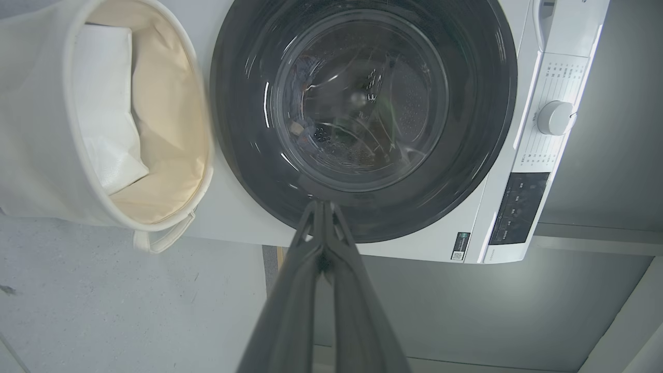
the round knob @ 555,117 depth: 0.379 meters
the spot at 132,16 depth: 0.327 meters
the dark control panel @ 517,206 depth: 0.464 meters
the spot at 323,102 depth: 0.483 meters
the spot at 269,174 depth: 0.464 meters
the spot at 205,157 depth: 0.464 meters
